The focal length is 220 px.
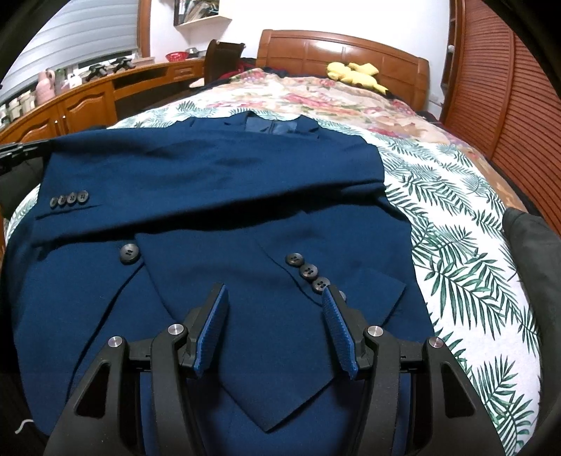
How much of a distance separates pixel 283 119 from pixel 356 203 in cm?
39.6

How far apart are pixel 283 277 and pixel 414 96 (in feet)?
6.304

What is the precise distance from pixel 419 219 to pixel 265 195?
208 mm

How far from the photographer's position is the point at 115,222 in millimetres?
151

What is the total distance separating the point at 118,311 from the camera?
0.111m

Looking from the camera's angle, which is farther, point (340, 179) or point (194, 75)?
point (194, 75)

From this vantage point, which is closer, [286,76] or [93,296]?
[93,296]

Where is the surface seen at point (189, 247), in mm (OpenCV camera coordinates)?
(-65, 11, 156)

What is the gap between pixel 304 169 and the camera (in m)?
0.226

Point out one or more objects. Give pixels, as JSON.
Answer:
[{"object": "wooden desk", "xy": [88, 102]}]

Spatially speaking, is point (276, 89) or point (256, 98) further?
point (276, 89)

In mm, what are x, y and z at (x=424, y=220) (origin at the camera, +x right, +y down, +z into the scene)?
(199, -16, 236)

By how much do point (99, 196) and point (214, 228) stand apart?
0.497 ft

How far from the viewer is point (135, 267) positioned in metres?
0.137

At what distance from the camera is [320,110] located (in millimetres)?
663

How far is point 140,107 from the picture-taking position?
1.101 meters

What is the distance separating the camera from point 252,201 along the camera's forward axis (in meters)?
0.184

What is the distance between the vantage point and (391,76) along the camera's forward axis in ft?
3.876
